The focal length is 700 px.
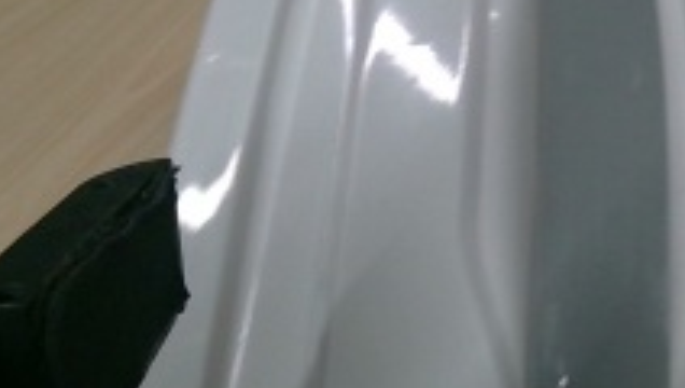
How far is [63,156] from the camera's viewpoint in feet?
1.00

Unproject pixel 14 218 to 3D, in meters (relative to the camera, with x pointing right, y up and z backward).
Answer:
(-0.133, -0.010, -0.294)

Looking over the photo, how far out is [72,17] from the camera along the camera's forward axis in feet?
1.11

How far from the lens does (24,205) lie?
0.973 ft

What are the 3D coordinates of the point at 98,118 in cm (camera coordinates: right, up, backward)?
(-10.6, 3.3, -31.2)

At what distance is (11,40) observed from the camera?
0.34 m

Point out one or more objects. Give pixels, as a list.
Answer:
- grey handle (599,101)
- lid (350,21)

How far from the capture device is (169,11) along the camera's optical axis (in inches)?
13.19

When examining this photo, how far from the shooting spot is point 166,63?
322 millimetres

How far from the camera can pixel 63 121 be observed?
0.31 meters

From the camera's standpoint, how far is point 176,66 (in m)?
0.32
